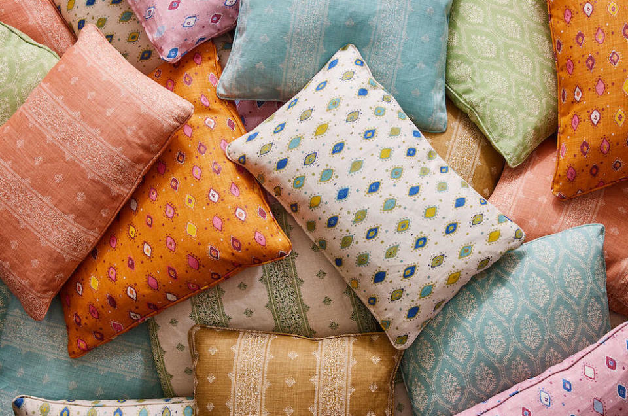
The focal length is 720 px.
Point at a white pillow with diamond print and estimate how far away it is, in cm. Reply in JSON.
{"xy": [376, 196], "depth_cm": 138.9}
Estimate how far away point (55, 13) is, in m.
1.529
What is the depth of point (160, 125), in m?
1.367
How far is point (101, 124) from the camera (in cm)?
136.9
